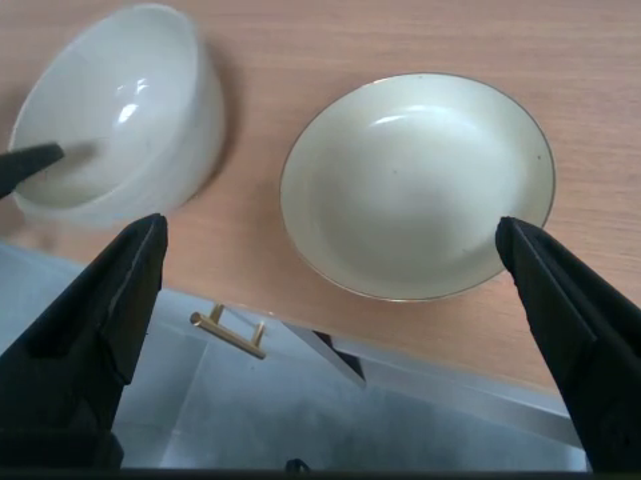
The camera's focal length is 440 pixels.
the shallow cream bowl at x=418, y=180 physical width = 0.169 m.
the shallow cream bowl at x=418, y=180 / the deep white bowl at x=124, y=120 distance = 0.271 m.
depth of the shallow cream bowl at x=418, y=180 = 0.289 m.
